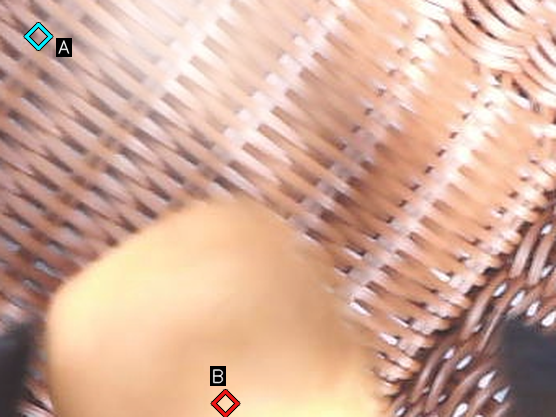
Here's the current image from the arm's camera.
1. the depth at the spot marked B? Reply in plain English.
The camera is separated from the spot marked B by 101 mm.
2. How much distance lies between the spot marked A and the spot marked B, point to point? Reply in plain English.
Taking depth into account, the spot marked A and the spot marked B are 103 mm apart.
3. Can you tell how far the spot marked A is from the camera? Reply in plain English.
The distance from the camera to the spot marked A is 166 mm.
